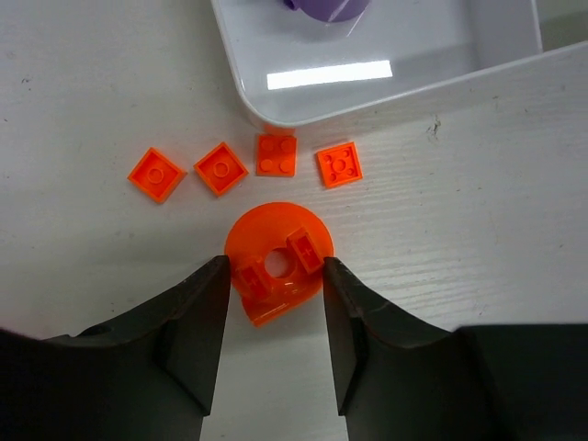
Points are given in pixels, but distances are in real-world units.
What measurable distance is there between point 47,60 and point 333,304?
142 mm

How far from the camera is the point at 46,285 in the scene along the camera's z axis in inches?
5.88

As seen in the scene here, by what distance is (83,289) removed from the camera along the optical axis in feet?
0.495

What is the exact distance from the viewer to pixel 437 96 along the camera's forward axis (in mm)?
152

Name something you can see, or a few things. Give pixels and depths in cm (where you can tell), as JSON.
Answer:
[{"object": "tabletop", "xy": [92, 73], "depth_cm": 14.0}, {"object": "white tray", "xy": [413, 87]}]

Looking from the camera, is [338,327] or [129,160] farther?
[129,160]

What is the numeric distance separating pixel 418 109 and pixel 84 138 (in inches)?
5.45

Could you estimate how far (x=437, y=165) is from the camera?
0.517 ft

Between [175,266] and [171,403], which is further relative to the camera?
[175,266]

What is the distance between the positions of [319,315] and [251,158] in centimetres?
7.6

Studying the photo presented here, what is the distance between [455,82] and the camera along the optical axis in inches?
5.74

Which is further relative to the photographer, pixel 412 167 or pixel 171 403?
pixel 412 167

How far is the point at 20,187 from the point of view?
0.143 meters

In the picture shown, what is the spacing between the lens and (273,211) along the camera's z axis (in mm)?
148

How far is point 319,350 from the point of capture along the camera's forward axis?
0.541 ft

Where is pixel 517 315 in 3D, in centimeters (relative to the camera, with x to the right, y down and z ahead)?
(10.7, 4.3, 17.2)

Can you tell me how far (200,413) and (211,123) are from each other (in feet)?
0.346

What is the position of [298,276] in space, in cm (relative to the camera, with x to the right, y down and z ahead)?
(0.1, 2.1, 15.1)
